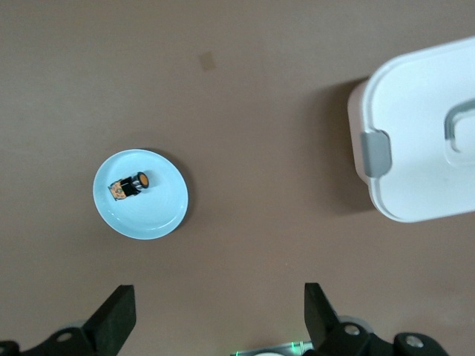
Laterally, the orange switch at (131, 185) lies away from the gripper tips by 194 mm left.
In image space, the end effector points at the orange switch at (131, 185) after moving up.
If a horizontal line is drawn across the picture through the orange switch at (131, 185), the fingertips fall below it.
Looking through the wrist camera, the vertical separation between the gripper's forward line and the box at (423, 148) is 87 mm up.
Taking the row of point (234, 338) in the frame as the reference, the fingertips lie above it.
